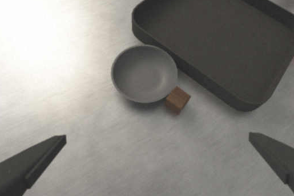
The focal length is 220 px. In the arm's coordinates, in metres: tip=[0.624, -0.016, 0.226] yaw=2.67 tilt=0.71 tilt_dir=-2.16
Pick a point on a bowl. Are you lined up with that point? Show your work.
Bowl: pixel (144, 73)
Going straight down, the gripper lands at: (144, 173)
Offset right in the image ≈ -0.003 m
Offset up in the image ≈ 0.157 m
Image right, in the arm's axes = (cos(yaw), sin(yaw)) = (cos(2.67), sin(2.67)) = (-0.891, 0.454)
Image up, in the arm's axes = (-sin(yaw), cos(yaw)) = (-0.454, -0.891)
Move = offset right × image right + offset up × image up = -0.003 × (-0.891, 0.454) + 0.157 × (-0.454, -0.891) = (-0.069, -0.141) m
Target = tip + move = (0.624, -0.016) + (-0.069, -0.141) = (0.555, -0.157) m
Distance to move = √((-0.069)² + (-0.141)²) = 0.157 m
Lined up (within 0.02 m)? 0.157 ≥ 0.02, so no
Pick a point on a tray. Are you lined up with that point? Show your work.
Tray: pixel (221, 34)
Going straight down, the gripper lands at: (144, 173)
Offset right in the image ≈ 0.150 m
Offset up in the image ≈ 0.253 m
Image right, in the arm's axes = (cos(yaw), sin(yaw)) = (cos(2.67), sin(2.67)) = (-0.891, 0.454)
Image up, in the arm's axes = (-sin(yaw), cos(yaw)) = (-0.454, -0.891)
Move = offset right × image right + offset up × image up = 0.150 × (-0.891, 0.454) + 0.253 × (-0.454, -0.891) = (-0.249, -0.157) m
Target = tip + move = (0.624, -0.016) + (-0.249, -0.157) = (0.375, -0.173) m
Distance to move = √((-0.249)² + (-0.157)²) = 0.294 m
Lined up (within 0.02 m)? 0.294 ≥ 0.02, so no
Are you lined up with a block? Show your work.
Block: pixel (177, 100)
Going straight down, the gripper lands at: (144, 173)
Offset right in the image ≈ 0.048 m
Offset up in the image ≈ 0.098 m
Image right, in the arm's axes = (cos(yaw), sin(yaw)) = (cos(2.67), sin(2.67)) = (-0.891, 0.454)
Image up, in the arm's axes = (-sin(yaw), cos(yaw)) = (-0.454, -0.891)
Move = offset right × image right + offset up × image up = 0.048 × (-0.891, 0.454) + 0.098 × (-0.454, -0.891) = (-0.087, -0.066) m
Target = tip + move = (0.624, -0.016) + (-0.087, -0.066) = (0.537, -0.082) m
Distance to move = √((-0.087)² + (-0.066)²) = 0.109 m
Lined up (within 0.02 m)? 0.109 ≥ 0.02, so no
